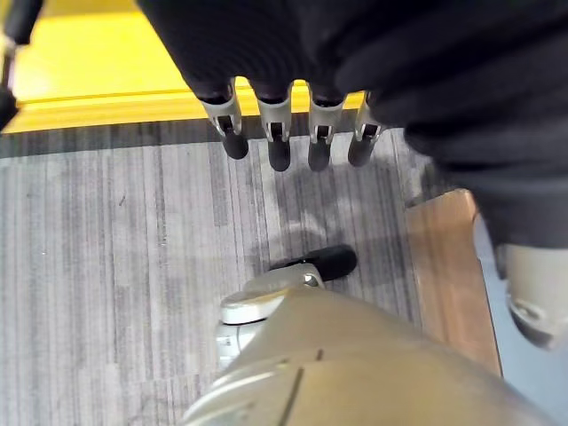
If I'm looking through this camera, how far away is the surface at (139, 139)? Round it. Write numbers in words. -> sixty-four centimetres
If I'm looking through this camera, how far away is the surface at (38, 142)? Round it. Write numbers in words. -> sixty-three centimetres
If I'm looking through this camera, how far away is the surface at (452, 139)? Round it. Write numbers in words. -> seven centimetres
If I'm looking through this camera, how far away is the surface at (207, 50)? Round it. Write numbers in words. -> eight centimetres
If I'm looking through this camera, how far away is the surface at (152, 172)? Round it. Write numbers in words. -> sixty-three centimetres
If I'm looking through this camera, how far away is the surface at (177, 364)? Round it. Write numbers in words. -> fifty-nine centimetres
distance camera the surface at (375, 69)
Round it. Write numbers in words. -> seven centimetres
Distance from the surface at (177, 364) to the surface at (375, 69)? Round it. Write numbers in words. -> sixty-six centimetres
